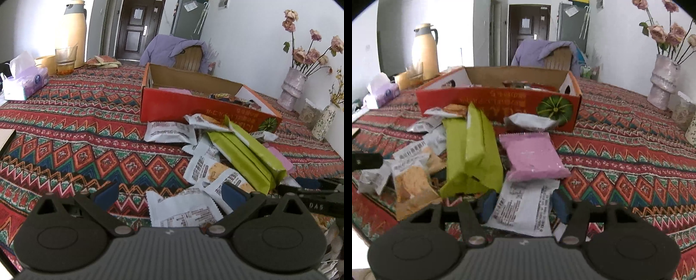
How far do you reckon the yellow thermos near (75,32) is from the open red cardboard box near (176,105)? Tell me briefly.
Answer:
The distance is about 56.0 centimetres.
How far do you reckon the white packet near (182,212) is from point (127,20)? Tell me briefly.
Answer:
The distance is about 504.2 centimetres.
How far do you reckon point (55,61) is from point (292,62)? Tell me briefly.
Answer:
The distance is about 110.6 centimetres.
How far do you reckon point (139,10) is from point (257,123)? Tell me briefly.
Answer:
The distance is about 489.1 centimetres.
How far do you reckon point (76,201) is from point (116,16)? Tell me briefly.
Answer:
The distance is about 481.6 centimetres.
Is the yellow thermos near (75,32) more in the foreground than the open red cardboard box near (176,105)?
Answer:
nope
